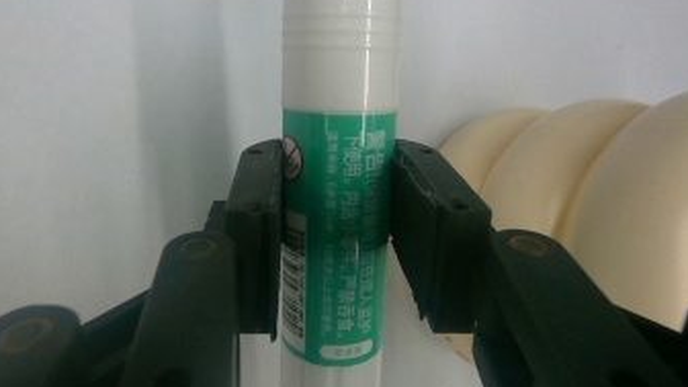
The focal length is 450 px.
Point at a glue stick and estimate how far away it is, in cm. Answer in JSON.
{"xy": [340, 27], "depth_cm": 8.4}
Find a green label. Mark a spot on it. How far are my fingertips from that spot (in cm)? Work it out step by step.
Where the fingertips would meet: pixel (331, 176), depth ≈ 11.2 cm
Green label: pixel (336, 146), depth ≈ 8.8 cm
Ahead = object depth - fingertip depth = 8.8 - 11.2 = -2.4 cm
Right of the fingertips ≈ -0.1 cm
Down from the fingertips ≈ -0.7 cm
Distance = sqrt(ahead^2 + right^2 + down^2) = sqrt((-2.4)^2 + (-0.1)^2 + (-0.7)^2) = 2.5 cm
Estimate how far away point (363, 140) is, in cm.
8.8
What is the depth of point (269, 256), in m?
0.074
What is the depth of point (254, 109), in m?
0.154
